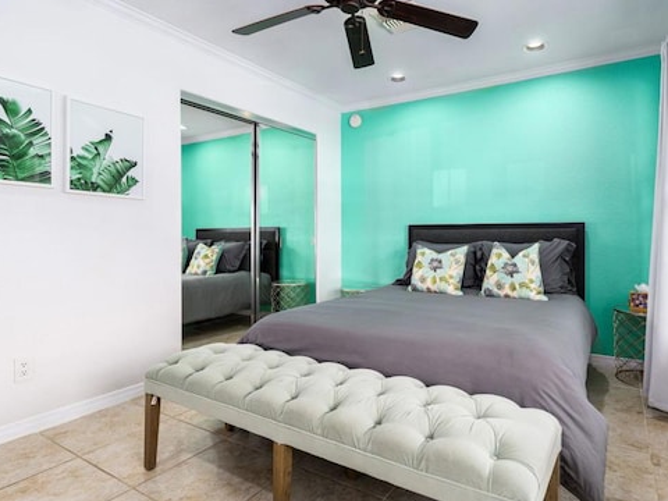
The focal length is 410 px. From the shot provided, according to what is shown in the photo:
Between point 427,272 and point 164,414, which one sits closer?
point 164,414

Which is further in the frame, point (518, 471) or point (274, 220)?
point (274, 220)

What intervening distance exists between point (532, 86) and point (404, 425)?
3408 millimetres

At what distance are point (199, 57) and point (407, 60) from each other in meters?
1.67

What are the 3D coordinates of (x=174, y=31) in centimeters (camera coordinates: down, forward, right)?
(-158, 308, -114)

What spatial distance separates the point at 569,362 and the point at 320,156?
3.46 m

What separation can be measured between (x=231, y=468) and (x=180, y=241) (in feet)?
5.81

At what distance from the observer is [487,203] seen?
149 inches

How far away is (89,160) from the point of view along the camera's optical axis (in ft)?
8.79

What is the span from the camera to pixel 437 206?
13.4 feet

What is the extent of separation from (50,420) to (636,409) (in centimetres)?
352

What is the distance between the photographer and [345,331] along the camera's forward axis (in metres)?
2.07

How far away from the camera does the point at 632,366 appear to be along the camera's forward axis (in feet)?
9.91

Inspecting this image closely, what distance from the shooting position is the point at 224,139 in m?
3.98

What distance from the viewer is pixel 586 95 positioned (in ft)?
10.8

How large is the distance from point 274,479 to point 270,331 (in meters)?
0.92

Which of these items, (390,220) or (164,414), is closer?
(164,414)

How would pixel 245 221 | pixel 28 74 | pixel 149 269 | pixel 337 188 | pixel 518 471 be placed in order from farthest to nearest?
1. pixel 337 188
2. pixel 245 221
3. pixel 149 269
4. pixel 28 74
5. pixel 518 471

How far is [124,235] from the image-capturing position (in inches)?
113

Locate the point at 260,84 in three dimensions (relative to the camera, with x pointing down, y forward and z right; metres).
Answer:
(-1.53, 3.84, -0.66)

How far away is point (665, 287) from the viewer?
7.47 feet

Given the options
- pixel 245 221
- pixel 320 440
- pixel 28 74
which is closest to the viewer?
pixel 320 440

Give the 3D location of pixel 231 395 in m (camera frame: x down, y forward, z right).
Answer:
(0.58, 1.67, -0.40)
